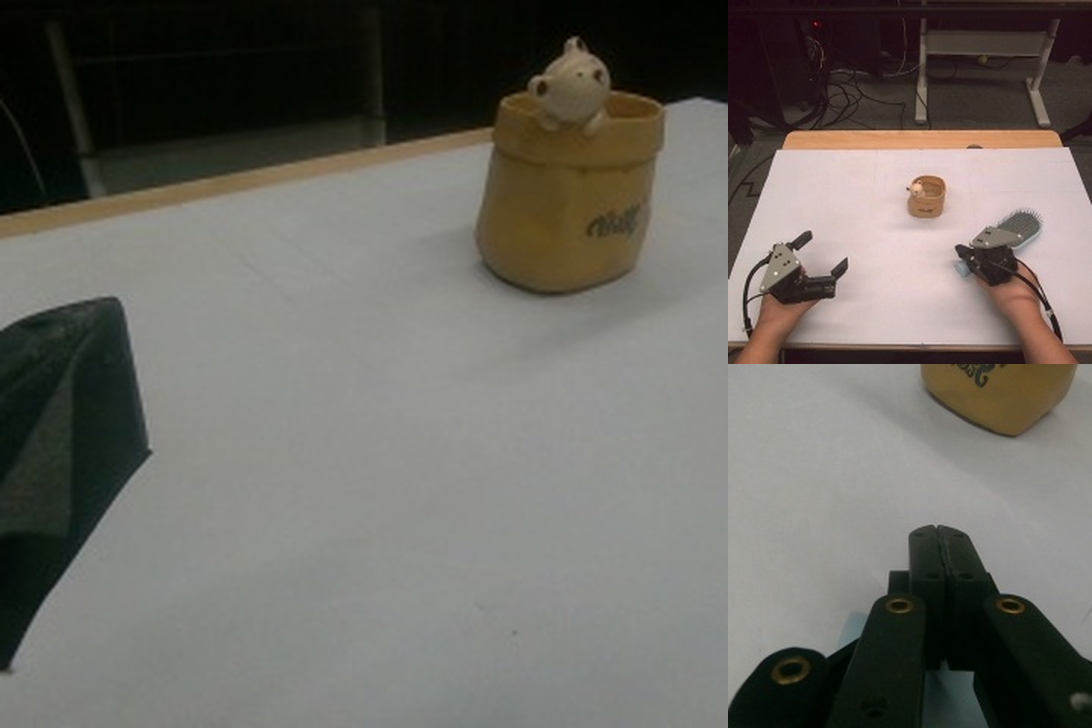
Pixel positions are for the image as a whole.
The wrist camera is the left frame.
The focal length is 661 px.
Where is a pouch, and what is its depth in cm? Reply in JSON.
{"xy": [568, 189], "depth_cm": 28.3}
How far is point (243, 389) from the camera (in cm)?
24.4
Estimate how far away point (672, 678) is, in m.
0.15
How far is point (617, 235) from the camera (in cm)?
30.2
